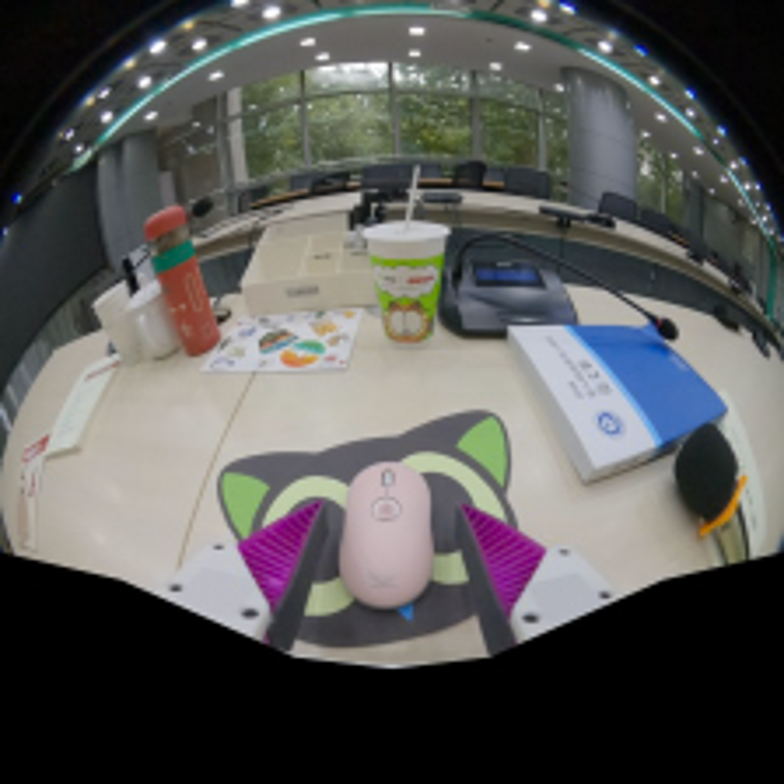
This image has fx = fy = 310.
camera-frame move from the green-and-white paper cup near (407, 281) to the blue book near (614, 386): 21.3 cm to the right, 10.5 cm down and 4.0 cm back
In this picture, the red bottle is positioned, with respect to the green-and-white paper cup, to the left.
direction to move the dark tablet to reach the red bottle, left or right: left
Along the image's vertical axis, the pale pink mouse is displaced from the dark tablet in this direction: down.
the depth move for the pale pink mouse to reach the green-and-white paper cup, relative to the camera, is farther
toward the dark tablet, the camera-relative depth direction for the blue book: farther
